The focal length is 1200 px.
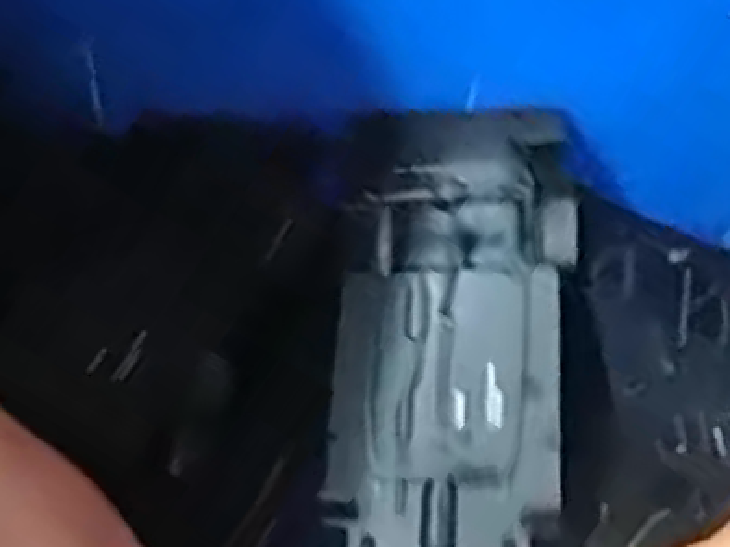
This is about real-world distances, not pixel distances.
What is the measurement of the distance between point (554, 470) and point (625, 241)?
0.099 meters

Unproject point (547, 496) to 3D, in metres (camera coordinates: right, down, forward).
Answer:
(0.052, 0.063, 0.347)

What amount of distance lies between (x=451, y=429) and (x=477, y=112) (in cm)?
12.4

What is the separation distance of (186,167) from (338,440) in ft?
0.432

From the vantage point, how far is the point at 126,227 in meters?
0.440

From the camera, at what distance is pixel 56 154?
1.441ft

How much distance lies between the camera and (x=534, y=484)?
0.348 metres

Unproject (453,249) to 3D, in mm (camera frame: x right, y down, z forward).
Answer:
(29, -8, 399)

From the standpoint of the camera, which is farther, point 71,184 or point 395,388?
point 71,184

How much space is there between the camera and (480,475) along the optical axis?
0.353 metres

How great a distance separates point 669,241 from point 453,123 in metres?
0.085

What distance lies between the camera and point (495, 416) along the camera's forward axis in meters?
0.363

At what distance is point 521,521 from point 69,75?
23.0 cm

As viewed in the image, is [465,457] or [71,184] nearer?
[465,457]

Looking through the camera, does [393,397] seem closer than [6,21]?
Yes

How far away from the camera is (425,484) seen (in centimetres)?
35.3

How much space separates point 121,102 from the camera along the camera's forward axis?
0.439 m

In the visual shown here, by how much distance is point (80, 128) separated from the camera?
17.31 inches

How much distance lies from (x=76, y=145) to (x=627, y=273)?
0.202 meters

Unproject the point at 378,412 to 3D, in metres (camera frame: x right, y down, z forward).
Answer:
(0.004, 0.042, 0.367)

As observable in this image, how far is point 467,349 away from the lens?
0.376 meters
